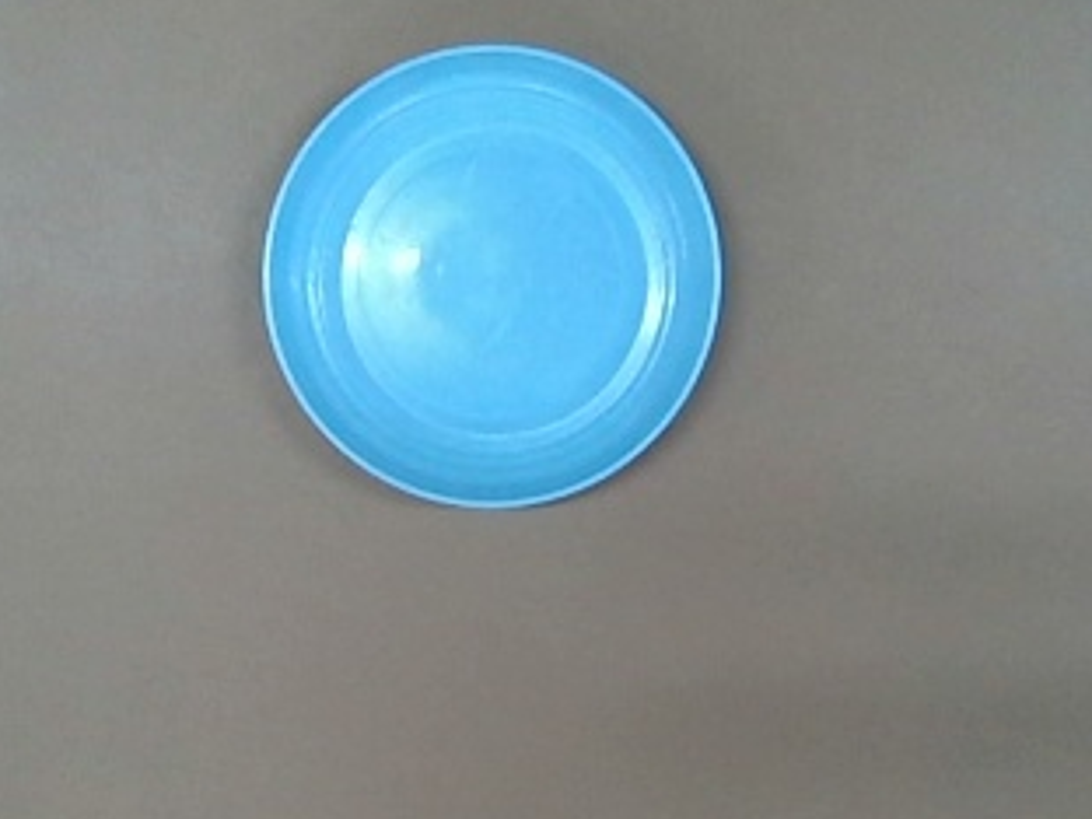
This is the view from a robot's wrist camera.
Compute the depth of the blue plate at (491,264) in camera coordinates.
Maybe 23.9 inches.
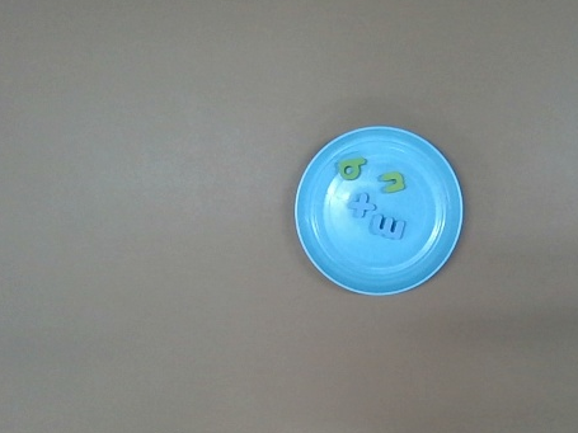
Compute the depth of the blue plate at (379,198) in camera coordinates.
Maybe 23.6 inches.
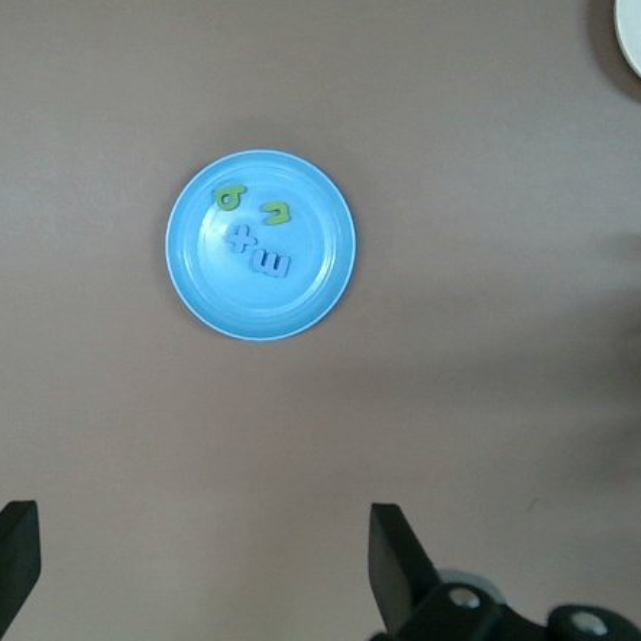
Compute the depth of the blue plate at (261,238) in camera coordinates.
Maybe 23.9 inches.
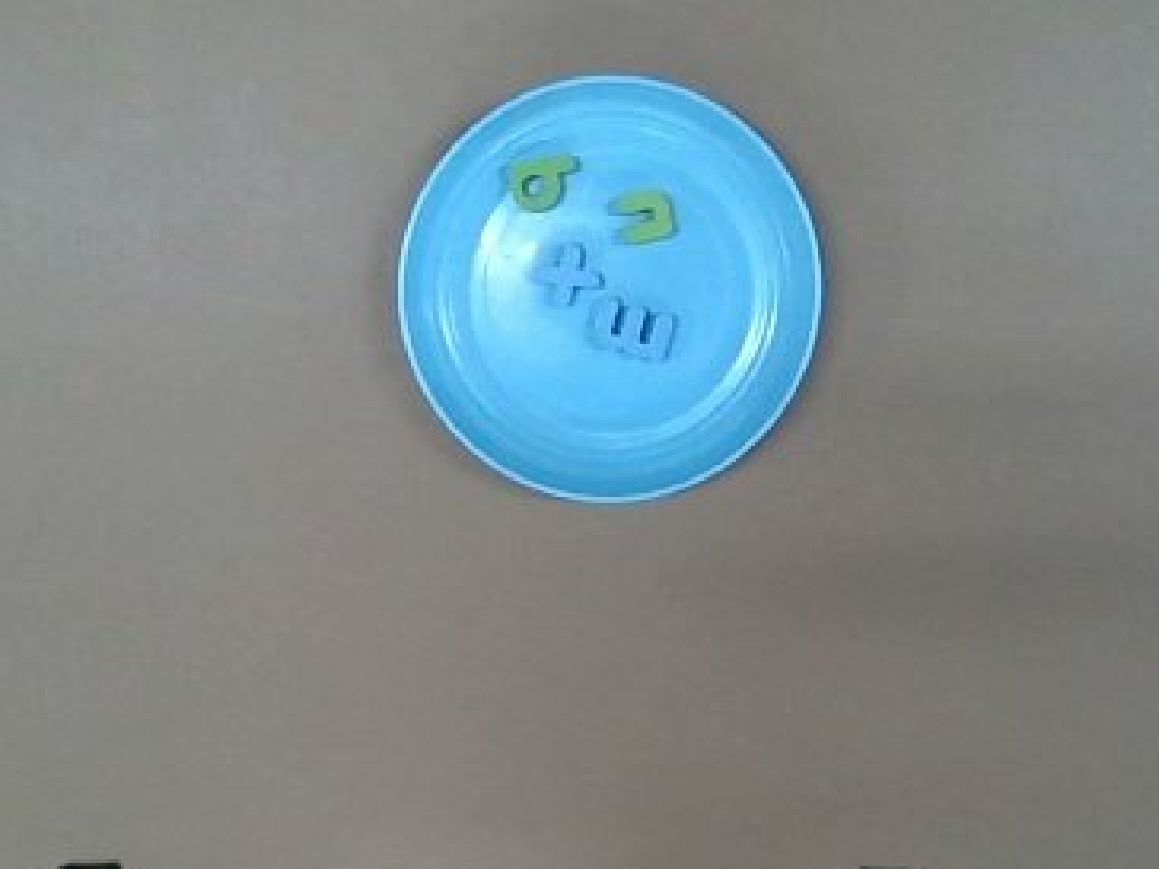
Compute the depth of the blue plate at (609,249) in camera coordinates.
Maybe 23.5 inches.
